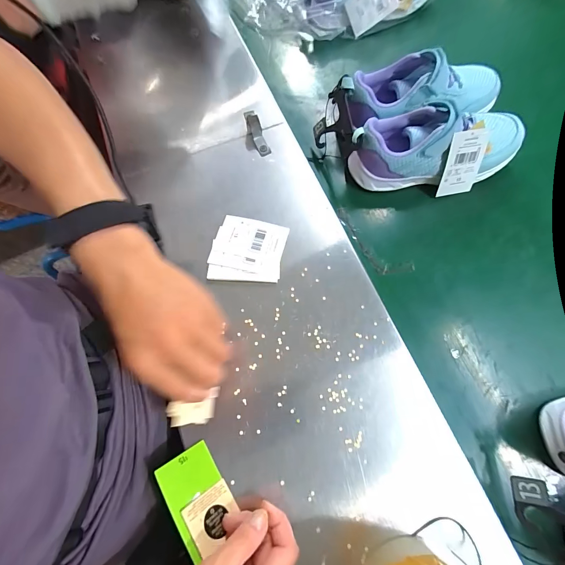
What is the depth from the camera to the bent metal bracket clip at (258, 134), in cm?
40.4
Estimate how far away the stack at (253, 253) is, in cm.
35.2
